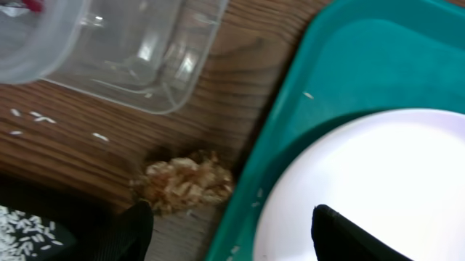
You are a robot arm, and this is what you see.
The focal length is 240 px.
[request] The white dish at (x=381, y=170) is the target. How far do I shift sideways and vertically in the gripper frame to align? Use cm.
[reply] 10.1 cm to the right / 2.1 cm down
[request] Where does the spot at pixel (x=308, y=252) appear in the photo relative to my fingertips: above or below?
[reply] below
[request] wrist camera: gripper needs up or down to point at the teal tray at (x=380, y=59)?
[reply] up
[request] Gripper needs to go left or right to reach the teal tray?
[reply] right
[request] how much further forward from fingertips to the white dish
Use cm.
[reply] around 6.0 cm
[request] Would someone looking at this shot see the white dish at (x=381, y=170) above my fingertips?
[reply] yes
